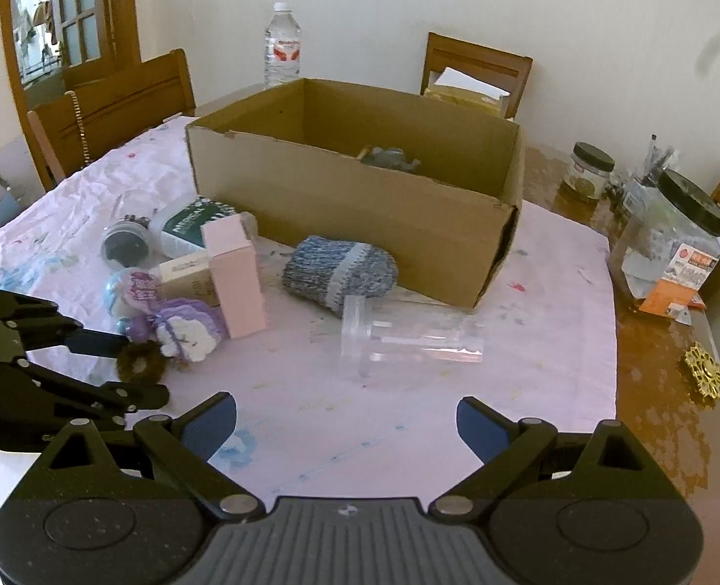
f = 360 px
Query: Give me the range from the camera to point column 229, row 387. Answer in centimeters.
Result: roughly 22.4 cm
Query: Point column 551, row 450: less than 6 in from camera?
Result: yep
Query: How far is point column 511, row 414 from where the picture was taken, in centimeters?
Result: roughly 22.4 cm
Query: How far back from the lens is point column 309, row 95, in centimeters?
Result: roughly 43.1 cm
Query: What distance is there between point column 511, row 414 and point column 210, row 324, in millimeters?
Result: roughly 212 mm
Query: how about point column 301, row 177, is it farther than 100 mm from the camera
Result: yep
